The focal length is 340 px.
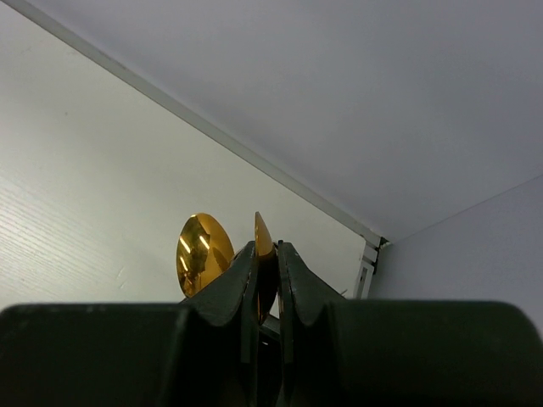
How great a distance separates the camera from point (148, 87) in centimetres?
47.3

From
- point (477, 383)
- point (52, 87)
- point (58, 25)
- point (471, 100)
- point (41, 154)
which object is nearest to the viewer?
point (477, 383)

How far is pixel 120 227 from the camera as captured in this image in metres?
0.370

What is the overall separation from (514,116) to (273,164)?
0.987ft

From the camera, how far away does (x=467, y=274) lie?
15.28 inches

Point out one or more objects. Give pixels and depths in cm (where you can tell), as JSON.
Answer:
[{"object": "gold spoon", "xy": [204, 242], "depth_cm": 22.2}, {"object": "thin gold utensil", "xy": [264, 230]}]

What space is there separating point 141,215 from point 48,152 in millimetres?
123

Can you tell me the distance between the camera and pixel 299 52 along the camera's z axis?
1.215 feet

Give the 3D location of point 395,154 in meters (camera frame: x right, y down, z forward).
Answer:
(0.162, -0.060, 0.425)

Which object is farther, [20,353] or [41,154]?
[41,154]

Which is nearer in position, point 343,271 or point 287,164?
point 343,271

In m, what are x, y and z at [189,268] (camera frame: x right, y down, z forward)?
(-0.051, 0.043, 0.215)

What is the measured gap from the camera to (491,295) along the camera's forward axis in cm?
34.6

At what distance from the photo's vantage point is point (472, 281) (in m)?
0.377

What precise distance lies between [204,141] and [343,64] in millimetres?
212

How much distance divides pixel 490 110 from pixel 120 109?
0.434 metres

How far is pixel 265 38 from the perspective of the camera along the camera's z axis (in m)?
0.374

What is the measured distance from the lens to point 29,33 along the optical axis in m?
0.423
